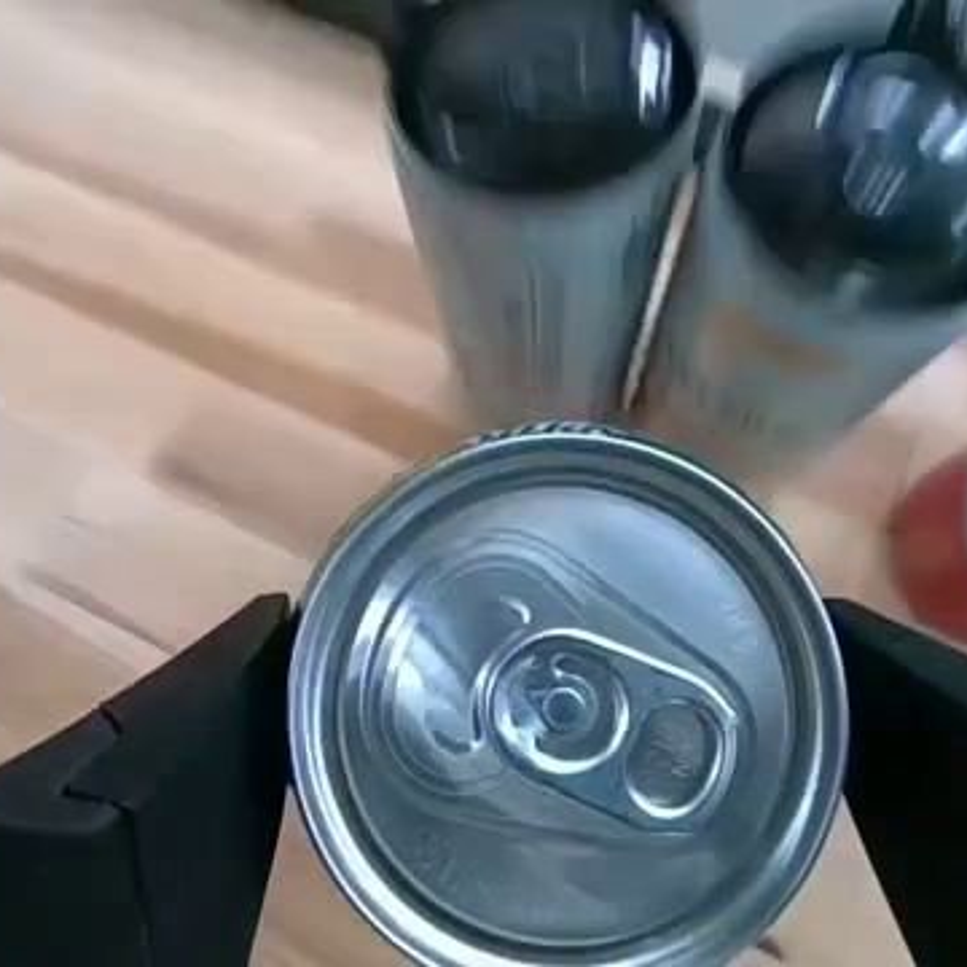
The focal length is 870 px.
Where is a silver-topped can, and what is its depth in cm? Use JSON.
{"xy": [570, 707], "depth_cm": 8.8}
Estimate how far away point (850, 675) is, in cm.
9.4
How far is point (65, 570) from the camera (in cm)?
28.8
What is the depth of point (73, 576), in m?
0.288
